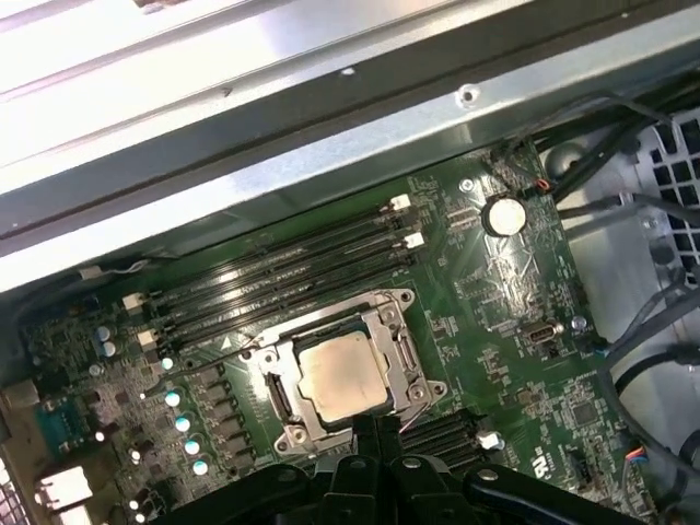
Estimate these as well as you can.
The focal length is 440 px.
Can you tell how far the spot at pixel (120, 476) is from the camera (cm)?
The camera is 24.4 centimeters from the spot at pixel (120, 476).
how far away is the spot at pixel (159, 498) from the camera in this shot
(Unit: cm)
That's 24.0 centimeters.
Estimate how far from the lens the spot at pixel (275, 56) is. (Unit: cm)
Around 25.7 centimeters.
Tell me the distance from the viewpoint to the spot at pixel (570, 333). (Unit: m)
It's about 0.246 meters away.
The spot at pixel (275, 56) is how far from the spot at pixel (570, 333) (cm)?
About 23.6 centimeters, straight-line.
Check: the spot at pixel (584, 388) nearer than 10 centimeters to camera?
no
